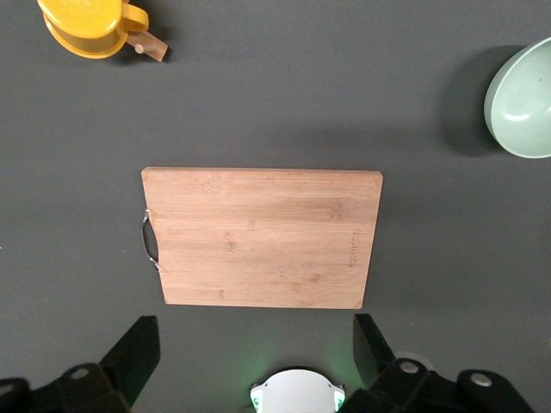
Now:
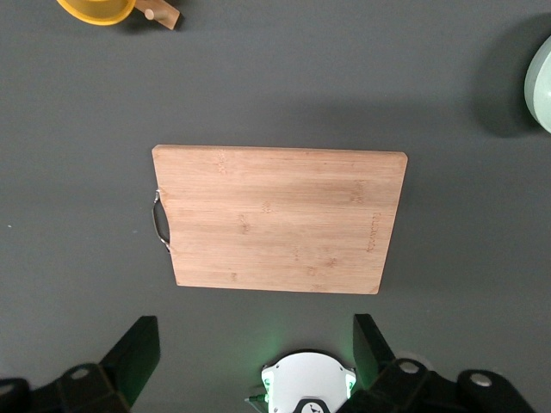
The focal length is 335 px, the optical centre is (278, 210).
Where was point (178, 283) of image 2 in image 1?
[167, 301]
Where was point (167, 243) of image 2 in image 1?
[156, 261]
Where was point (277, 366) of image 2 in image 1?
[266, 384]
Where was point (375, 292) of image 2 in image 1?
[359, 306]
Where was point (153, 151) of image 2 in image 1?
[142, 172]
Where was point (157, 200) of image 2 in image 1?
[146, 219]
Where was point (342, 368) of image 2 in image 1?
[330, 385]
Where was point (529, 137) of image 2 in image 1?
[493, 156]
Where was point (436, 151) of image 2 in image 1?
[410, 169]
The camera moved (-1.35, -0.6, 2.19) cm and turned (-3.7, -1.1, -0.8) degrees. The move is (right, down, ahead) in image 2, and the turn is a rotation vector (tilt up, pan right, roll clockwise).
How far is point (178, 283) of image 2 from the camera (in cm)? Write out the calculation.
In image 1: (167, 301)
Lens distortion: small
Without the rotation = (167, 301) rotated by (3.7, 1.1, 0.8) degrees = (175, 276)
Shift in y = 276 − 283 = -7 px, too small to triangulate
Depth by eye ≈ 54.9 cm
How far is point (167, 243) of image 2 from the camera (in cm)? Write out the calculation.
In image 1: (156, 261)
Lens distortion: small
Without the rotation = (156, 261) rotated by (3.7, 1.1, 0.8) degrees = (164, 237)
Shift in y = 237 − 243 = -6 px, too small to triangulate
Depth by eye ≈ 51.9 cm
